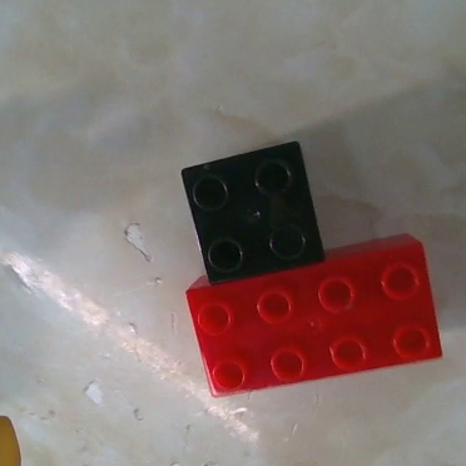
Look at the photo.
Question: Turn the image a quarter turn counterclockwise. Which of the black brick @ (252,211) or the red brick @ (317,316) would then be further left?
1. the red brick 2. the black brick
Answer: 2

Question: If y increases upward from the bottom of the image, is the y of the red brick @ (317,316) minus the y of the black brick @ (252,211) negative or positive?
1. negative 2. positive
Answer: 1

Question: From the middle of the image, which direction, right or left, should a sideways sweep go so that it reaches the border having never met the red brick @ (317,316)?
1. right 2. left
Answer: 2

